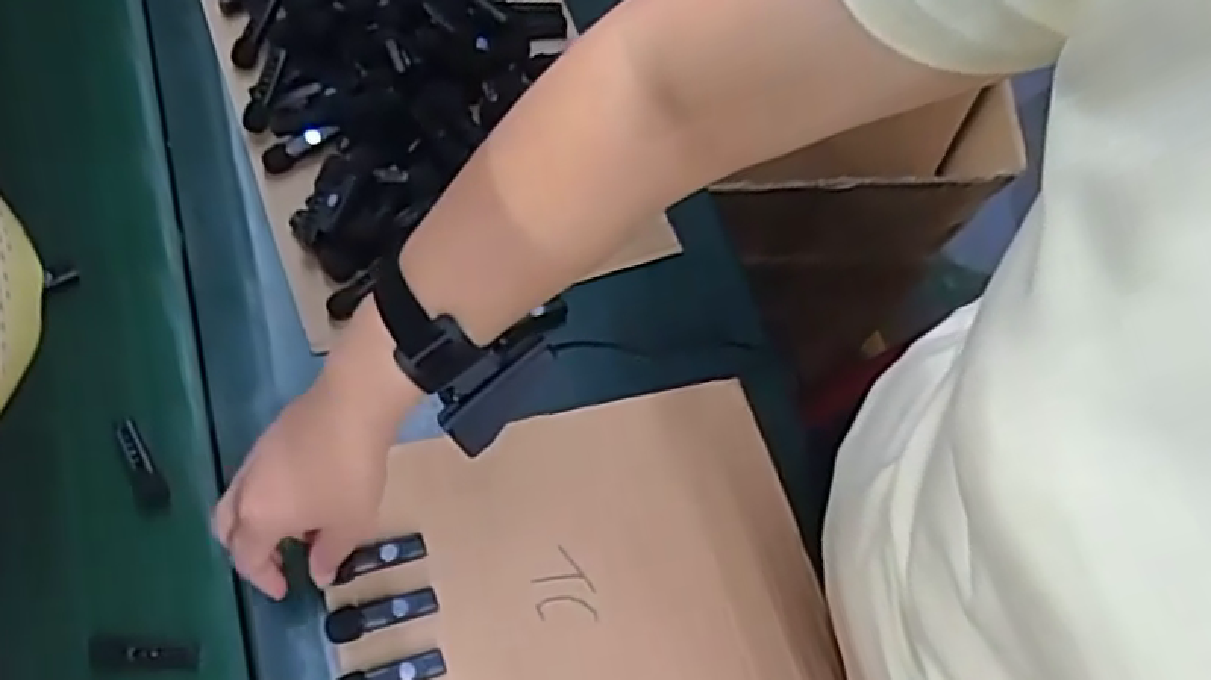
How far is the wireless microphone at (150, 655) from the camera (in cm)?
59.2
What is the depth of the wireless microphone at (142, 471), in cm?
64.0
